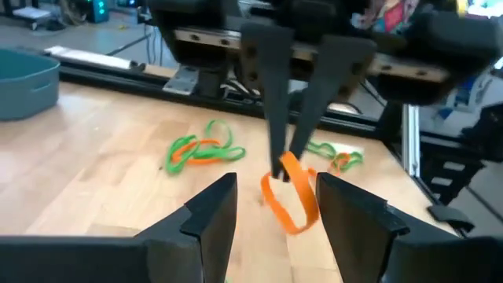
How much space is there between your fingertips and the corner teal basket at column 34, row 93 in centimeters? Format: JSON
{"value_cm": 38.8}

